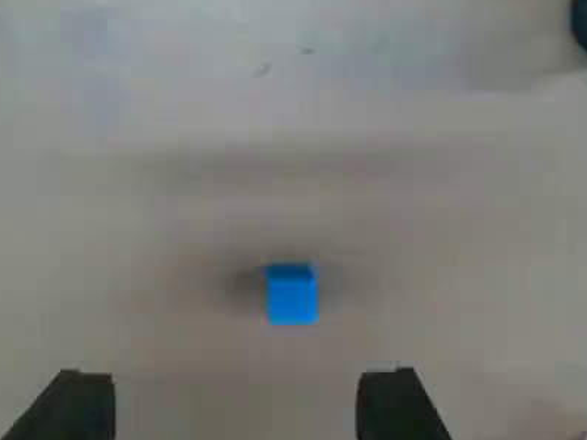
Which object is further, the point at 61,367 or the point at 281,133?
the point at 61,367

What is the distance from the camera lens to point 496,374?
0.497 m

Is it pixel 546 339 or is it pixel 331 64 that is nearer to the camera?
pixel 331 64

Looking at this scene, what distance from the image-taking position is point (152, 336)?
1.502 feet

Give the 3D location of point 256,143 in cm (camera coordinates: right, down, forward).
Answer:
(-2.8, -5.8, 42.8)

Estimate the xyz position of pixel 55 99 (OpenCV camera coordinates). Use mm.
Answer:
(-174, -88, 406)

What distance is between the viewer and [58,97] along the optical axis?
0.406 meters

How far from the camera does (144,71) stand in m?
0.407

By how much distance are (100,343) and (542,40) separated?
41.7 cm

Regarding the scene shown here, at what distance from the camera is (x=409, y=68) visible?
1.398ft

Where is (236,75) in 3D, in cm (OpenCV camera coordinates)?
(-4.2, -10.6, 41.4)

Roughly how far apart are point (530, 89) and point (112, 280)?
0.357 metres

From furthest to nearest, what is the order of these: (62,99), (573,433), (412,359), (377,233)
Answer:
(573,433)
(412,359)
(377,233)
(62,99)

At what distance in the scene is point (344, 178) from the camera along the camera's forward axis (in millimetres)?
441

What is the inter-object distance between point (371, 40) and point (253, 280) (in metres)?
0.205

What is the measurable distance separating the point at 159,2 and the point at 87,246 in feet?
0.625

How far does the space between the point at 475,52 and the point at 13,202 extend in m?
0.366

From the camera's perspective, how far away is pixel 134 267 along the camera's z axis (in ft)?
1.451

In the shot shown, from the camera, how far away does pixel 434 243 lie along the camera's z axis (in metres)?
0.462

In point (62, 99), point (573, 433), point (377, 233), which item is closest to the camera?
point (62, 99)

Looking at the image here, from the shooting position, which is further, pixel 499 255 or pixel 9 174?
pixel 499 255

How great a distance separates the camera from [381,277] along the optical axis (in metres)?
0.465

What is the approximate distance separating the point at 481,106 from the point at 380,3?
0.365 ft
